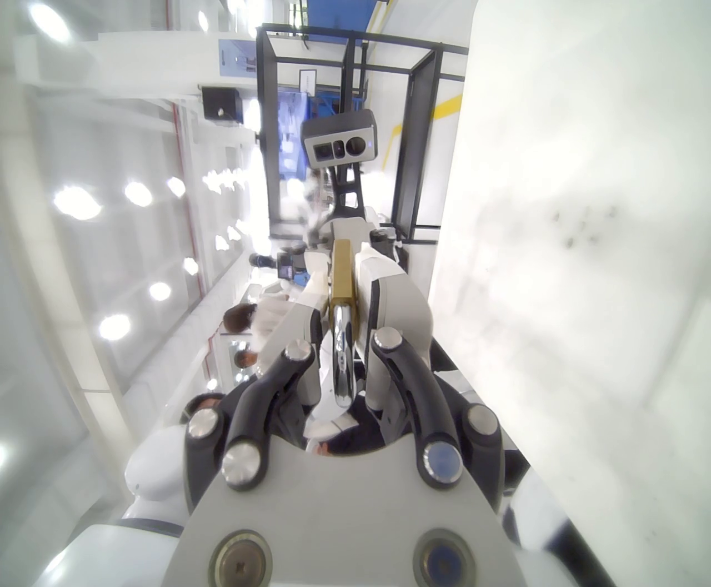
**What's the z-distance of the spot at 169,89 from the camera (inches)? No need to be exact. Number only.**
116

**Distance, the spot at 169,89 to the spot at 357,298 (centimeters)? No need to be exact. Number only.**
426

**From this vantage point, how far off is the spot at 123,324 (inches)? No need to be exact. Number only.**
152

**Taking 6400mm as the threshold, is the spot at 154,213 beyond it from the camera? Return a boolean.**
False

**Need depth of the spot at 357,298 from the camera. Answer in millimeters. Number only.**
115

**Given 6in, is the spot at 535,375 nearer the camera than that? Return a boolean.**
False

